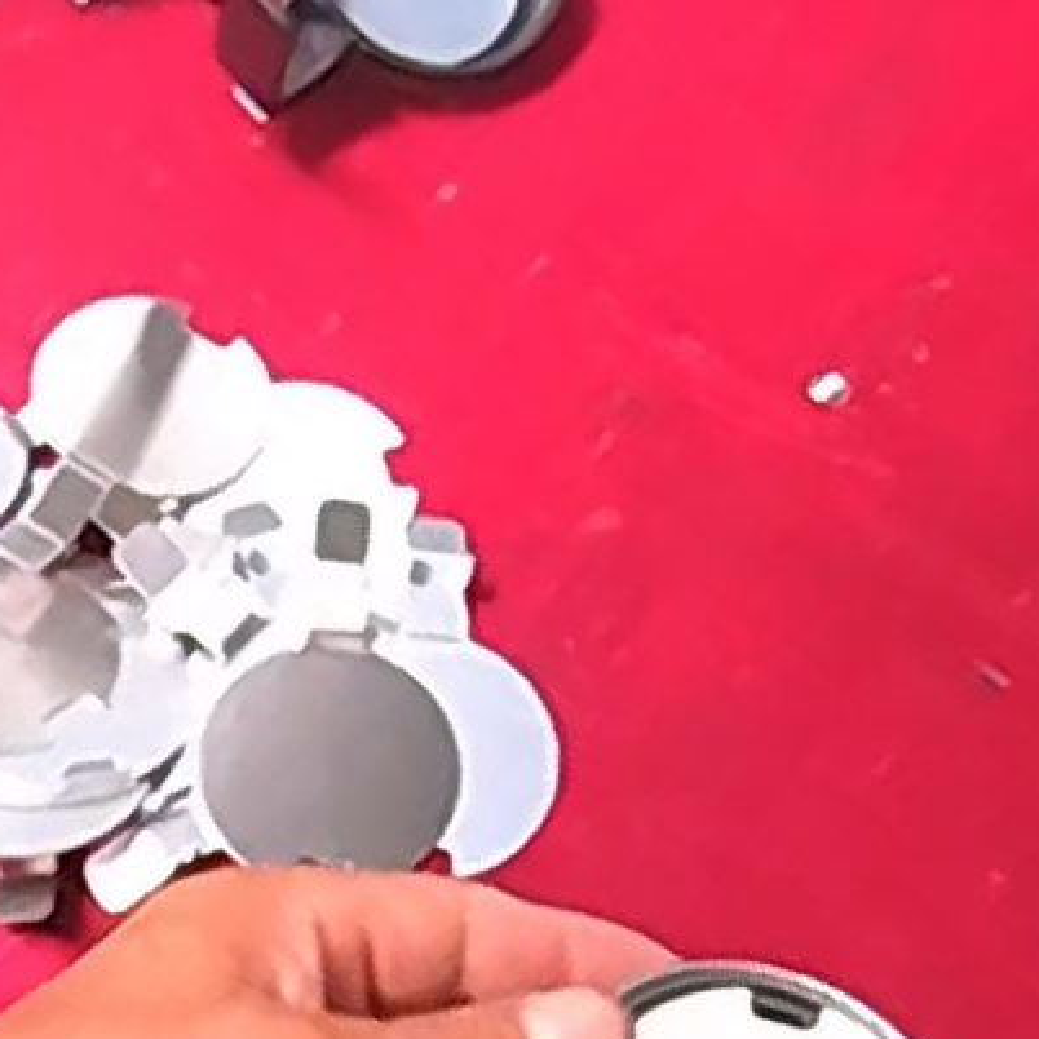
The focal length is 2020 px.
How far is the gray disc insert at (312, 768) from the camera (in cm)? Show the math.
Edge pixels: (195, 756), (460, 756)
True size ~ 5.7 cm
Size in the image = 460 - 195 = 265 px
Depth = focal length * true size / size in the image = 2020 * 5.7 / 265 = 43.4 cm
